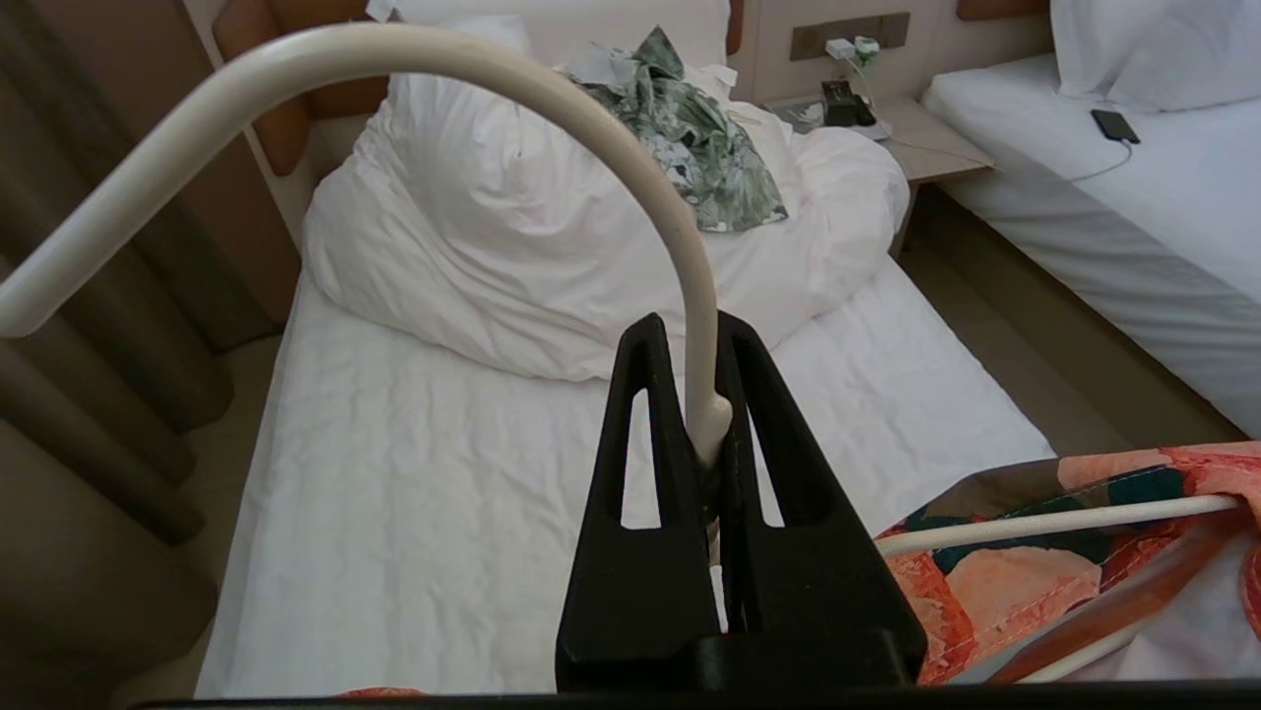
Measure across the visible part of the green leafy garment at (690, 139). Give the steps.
Actual size ≈ 37.7 cm
Opposite edges: (609, 47), (765, 224)
Apparent size = √((765 − 609)² + (224 − 47)²) = 236 px
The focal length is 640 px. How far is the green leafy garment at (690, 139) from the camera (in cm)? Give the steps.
Depth = focal length × actual size ÷ apparent size = 640 × 37.7 ÷ 236 = 102.2 cm
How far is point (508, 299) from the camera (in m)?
1.038
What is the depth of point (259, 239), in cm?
174.9
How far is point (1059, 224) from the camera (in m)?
1.542
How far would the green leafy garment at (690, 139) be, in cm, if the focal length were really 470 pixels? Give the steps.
Depth = focal length × actual size ÷ apparent size = 470 × 37.7 ÷ 236 = 75.1 cm
